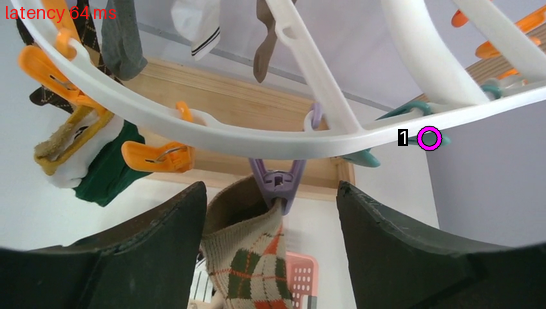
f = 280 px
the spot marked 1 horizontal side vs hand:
right
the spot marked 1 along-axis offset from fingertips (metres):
0.015
